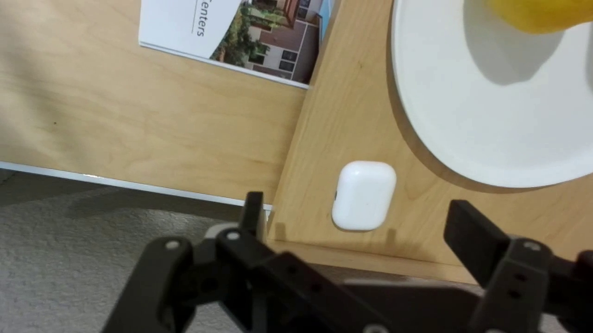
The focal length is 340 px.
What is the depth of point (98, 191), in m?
0.494
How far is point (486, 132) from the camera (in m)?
0.255
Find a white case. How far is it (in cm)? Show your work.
Position in the image: (364, 194)
Edges: (356, 231), (371, 161)
Size in pixels = sqrt((371 - 356)**2 + (231 - 161)**2) = 72 px
True size ~ 5.8 cm
Depth = focal length * true size / size in pixels = 340 * 5.8 / 72 = 27.4 cm
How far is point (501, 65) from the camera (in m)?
0.236
